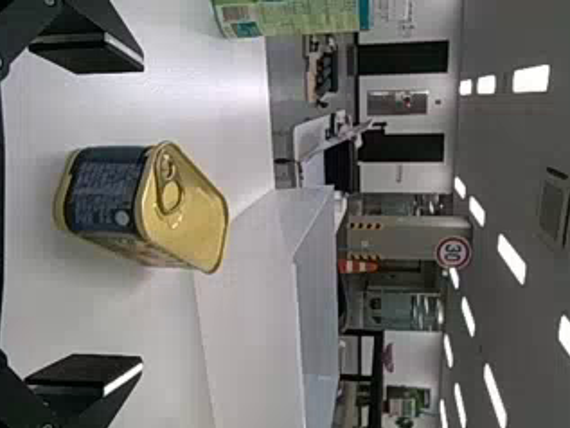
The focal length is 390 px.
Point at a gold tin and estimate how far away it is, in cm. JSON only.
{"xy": [142, 207], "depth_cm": 18.5}
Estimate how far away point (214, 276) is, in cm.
32.3
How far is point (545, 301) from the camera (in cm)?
419.6
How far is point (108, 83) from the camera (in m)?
0.23
